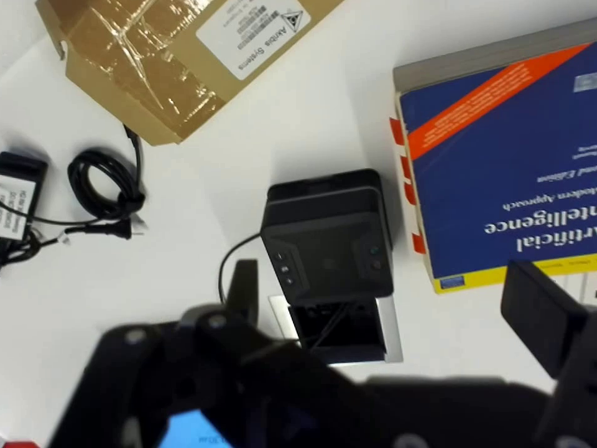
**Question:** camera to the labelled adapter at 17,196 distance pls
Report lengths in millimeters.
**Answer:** 507 millimeters

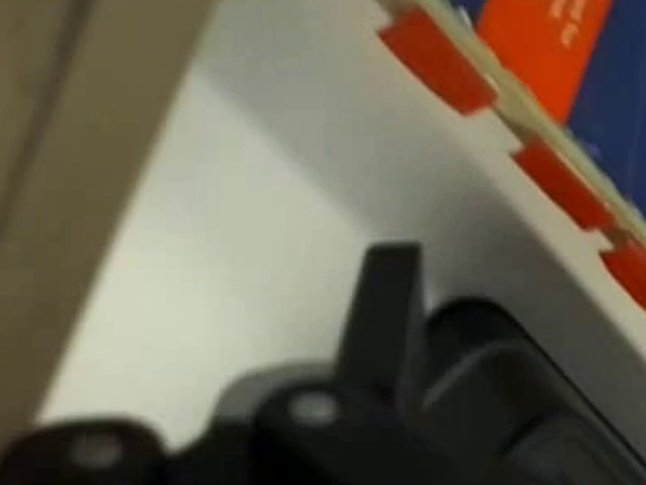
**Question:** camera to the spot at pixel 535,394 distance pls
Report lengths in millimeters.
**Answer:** 241 millimeters

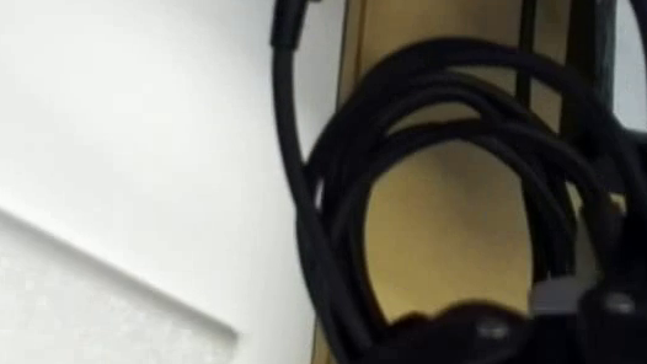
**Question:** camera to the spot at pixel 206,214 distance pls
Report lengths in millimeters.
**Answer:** 299 millimeters

